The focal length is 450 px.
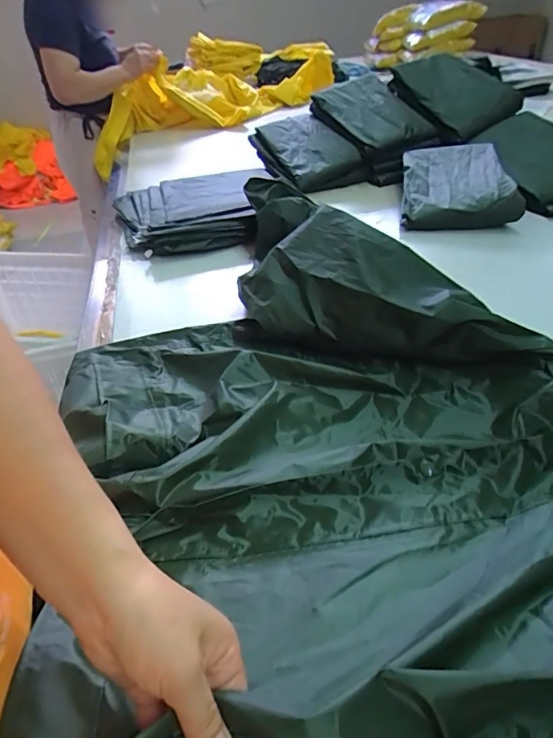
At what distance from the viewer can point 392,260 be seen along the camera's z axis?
0.537 meters

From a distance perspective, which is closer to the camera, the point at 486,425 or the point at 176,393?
the point at 486,425

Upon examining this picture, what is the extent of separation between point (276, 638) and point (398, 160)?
39.28 inches

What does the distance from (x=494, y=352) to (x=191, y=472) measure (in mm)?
341

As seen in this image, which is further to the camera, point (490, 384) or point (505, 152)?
point (505, 152)

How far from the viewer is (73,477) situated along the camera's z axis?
260mm

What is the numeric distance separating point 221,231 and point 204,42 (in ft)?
5.366

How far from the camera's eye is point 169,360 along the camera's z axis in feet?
1.866

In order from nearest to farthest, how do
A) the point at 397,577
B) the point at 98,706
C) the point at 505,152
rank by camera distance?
the point at 98,706 → the point at 397,577 → the point at 505,152

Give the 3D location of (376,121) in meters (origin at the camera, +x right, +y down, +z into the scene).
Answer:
(0.241, -0.597, 1.075)

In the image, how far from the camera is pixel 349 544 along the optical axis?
14.64 inches

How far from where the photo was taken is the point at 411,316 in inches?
19.36

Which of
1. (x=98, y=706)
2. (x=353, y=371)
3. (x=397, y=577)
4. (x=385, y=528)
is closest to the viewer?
(x=98, y=706)

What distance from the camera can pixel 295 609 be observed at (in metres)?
0.325

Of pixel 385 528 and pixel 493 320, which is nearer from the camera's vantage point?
pixel 385 528

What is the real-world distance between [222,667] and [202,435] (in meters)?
0.247

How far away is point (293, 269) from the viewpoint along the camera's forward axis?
553mm

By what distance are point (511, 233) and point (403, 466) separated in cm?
61.1

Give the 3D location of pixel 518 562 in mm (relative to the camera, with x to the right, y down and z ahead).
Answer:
(176, 140, 323)

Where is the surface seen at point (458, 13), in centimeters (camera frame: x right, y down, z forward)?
(77.8, -152.3, 190.8)

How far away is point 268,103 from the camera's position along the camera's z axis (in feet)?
5.418

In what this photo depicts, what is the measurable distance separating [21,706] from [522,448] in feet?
1.387

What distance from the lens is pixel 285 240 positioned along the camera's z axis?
578 millimetres
